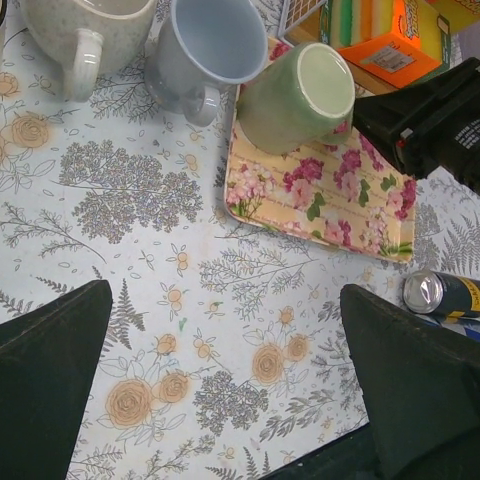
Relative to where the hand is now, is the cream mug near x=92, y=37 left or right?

left

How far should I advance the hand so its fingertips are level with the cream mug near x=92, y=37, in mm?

198 millimetres

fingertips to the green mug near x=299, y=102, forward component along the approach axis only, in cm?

23.6 centimetres

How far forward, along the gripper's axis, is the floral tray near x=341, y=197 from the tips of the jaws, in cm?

26.8 centimetres

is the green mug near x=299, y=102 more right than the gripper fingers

yep

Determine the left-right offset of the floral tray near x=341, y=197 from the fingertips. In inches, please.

right by 5.4 inches

